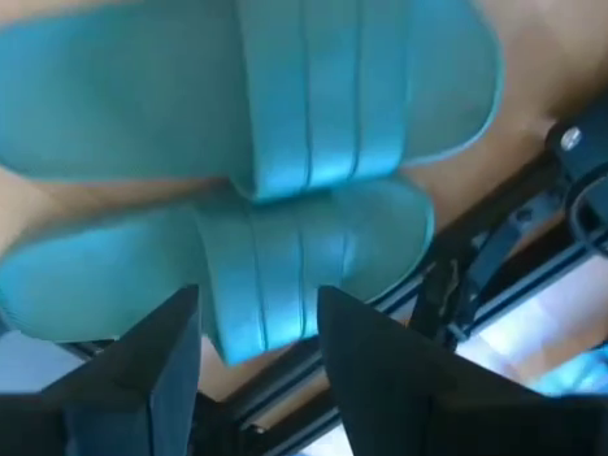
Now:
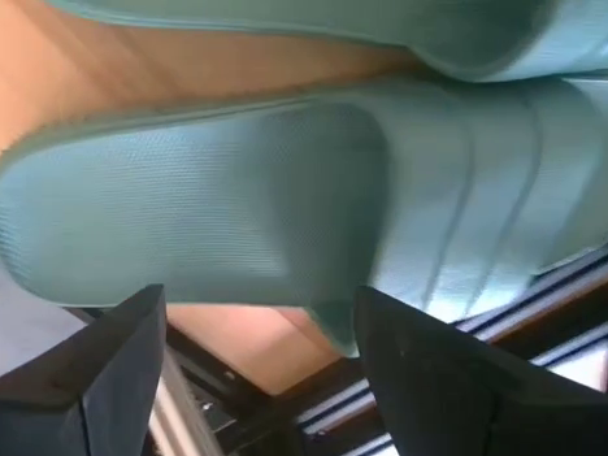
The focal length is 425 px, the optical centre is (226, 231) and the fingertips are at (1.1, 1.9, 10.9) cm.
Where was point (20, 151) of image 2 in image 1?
[18, 246]
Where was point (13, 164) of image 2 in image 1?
[9, 255]
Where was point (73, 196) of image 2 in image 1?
[48, 272]
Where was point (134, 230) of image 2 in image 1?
[87, 291]
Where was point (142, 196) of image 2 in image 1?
[87, 270]
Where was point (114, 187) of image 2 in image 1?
[72, 265]
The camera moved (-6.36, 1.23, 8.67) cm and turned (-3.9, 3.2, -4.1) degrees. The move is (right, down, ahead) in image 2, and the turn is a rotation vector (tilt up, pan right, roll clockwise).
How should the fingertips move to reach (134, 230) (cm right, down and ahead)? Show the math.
Match in image 1: (87, 291)
Lens distortion: small
Corrected for the turn = (87, 291) rotated by (3.9, -3.2, 4.1) degrees = (58, 252)
Shift in x = 58 - 134 = -76 px
Pixels from centre = 58 - 226 = -168 px
Depth = (focal length * move right - pixels from centre * move ahead) / shift = (425 * (-6.36) - (-168) * 8.67) / (-76) = (-2703 - (-1456.56)) / (-76) = -1246.44 / (-76) = 16.4 cm
Right of the camera = (x - centre x) * depth / focal length = (134 - 226) * 16.4 / 425 = -3.6 cm
Down from the camera = (y - centre y) * depth / focal length = (230 - 231) * 16.4 / 425 = 0.0 cm
Offset = (right, down, depth) - fingertips = (-3.6, 0.0, 16.4) - (1.1, 1.9, 10.9) = (-4.7, -1.9, 5.5) cm
If I closed now, would that point be between the fingertips? no
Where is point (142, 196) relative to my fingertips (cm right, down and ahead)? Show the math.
Match in image 1: (87, 270)
Lens distortion: small
Corrected for the turn = (87, 270) rotated by (3.9, -3.2, 4.1) degrees = (59, 230)
Shift in x = 59 - 142 = -83 px
Pixels from centre = 59 - 226 = -167 px
Depth = (focal length * move right - pixels from centre * move ahead) / shift = (425 * (-6.36) - (-167) * 8.67) / (-83) = (-2703 - (-1447.89)) / (-83) = -1255.11 / (-83) = 15.1 cm
Right of the camera = (x - centre x) * depth / focal length = (142 - 226) * 15.1 / 425 = -3.0 cm
Down from the camera = (y - centre y) * depth / focal length = (196 - 231) * 15.1 / 425 = -1.2 cm
Offset = (right, down, depth) - fingertips = (-3.0, -1.2, 15.1) - (1.1, 1.9, 10.9) = (-4.1, -3.1, 4.2) cm
If I closed now, would that point be between the fingertips? no
